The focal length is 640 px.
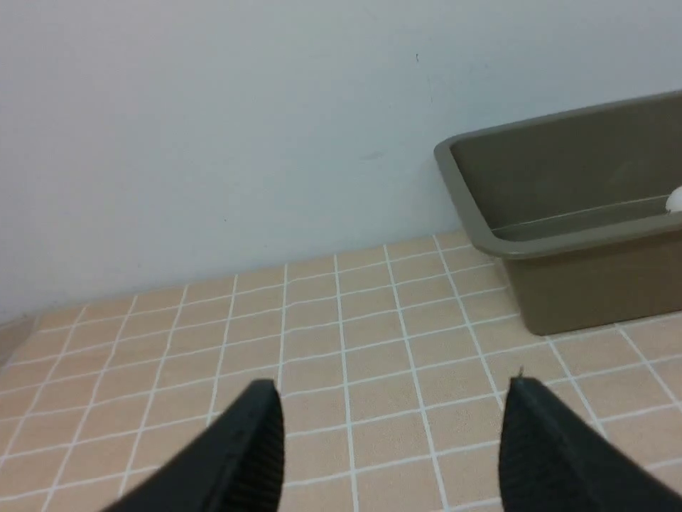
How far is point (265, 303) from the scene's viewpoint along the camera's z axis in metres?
0.56

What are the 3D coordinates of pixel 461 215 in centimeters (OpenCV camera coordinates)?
(7.8, -2.6, 41.1)

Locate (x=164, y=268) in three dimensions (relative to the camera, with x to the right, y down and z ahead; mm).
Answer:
(-166, 12, 616)

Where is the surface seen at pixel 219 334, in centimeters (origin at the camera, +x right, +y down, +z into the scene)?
(-9.8, 6.4, 52.7)

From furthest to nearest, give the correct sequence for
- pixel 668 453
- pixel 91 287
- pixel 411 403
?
pixel 91 287
pixel 411 403
pixel 668 453

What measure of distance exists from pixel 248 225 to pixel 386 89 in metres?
0.18

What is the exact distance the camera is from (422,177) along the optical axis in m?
0.58

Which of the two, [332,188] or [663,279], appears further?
[332,188]

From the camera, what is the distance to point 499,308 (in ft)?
1.54

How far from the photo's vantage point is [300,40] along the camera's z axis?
0.53 m

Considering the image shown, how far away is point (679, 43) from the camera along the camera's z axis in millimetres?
542

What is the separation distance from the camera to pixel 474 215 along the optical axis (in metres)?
0.41

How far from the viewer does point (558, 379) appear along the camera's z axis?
389 millimetres

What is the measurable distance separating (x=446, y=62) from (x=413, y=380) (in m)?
0.28

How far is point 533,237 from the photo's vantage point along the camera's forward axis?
545 mm

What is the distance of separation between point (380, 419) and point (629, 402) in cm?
14.6

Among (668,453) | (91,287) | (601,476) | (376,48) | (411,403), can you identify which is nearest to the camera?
(601,476)

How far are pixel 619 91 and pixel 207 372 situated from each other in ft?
1.39

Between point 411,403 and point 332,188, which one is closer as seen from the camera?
point 411,403

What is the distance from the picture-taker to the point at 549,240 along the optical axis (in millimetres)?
368

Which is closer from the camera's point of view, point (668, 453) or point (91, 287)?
point (668, 453)

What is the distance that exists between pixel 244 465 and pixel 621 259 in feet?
1.16

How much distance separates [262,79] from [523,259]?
279mm
